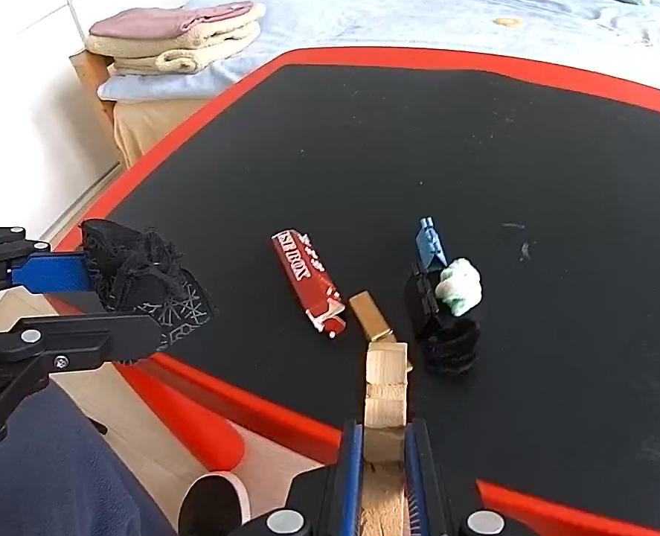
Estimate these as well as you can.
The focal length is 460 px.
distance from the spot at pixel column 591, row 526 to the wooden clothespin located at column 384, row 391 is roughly 5 inches
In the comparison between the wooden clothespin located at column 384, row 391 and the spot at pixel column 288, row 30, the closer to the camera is the wooden clothespin located at column 384, row 391.
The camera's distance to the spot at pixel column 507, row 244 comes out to 12 inches.
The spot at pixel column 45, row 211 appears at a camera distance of 54 inches.
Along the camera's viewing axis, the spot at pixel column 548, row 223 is 12 inches out.
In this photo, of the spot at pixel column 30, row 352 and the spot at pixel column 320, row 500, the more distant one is the spot at pixel column 30, row 352.
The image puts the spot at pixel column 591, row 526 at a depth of 6 inches.
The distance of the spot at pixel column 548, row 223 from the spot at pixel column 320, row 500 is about 11 inches.
